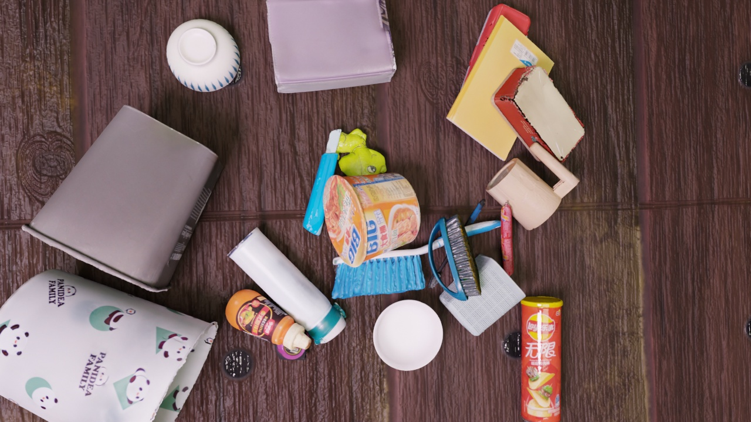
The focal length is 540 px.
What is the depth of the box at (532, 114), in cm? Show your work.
Opposite edges: (509, 74), (568, 155)
True span across the view ≈ 17.3 cm
Apparent span = √((568 − 509)² + (155 − 74)²) = 100 px
Distance = focal length × true span / apparent span = 540 × 17.3 / 100 = 93.4 cm
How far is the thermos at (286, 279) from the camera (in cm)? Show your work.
Opposite edges: (242, 239), (337, 335)
True span across the view ≈ 22.6 cm
Apparent span = √((337 − 242)² + (335 − 239)²) = 135 px
Distance = focal length × true span / apparent span = 540 × 22.6 / 135 = 90.4 cm
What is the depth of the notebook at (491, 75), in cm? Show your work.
Opposite edges: (527, 37), (475, 140)
True span across the view ≈ 20.2 cm
Apparent span = √((527 − 475)² + (140 − 37)²) = 115 px
Distance = focal length × true span / apparent span = 540 × 20.2 / 115 = 94.9 cm
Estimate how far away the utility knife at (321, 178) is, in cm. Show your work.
Opposite edges: (335, 129), (310, 232)
True span across the view ≈ 18.2 cm
Apparent span = √((335 − 310)² + (232 − 129)²) = 106 px
Distance = focal length × true span / apparent span = 540 × 18.2 / 106 = 92.7 cm
